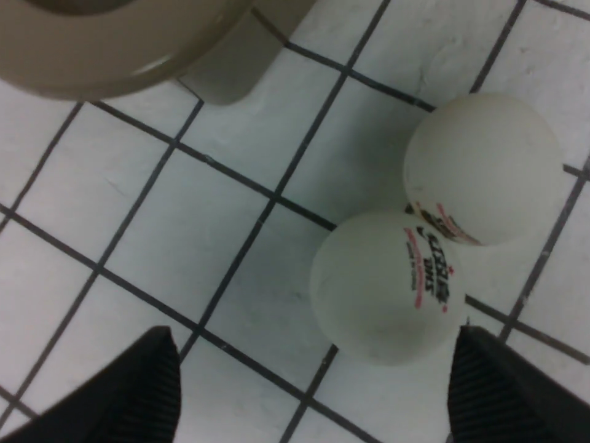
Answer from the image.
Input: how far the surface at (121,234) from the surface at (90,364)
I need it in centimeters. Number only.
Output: 4.2
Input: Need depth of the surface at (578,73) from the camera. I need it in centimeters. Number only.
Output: 17.1
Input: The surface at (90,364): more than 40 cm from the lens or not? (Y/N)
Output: N
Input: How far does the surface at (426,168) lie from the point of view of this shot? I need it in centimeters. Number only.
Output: 14.5
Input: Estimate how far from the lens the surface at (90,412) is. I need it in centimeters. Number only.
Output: 8.2
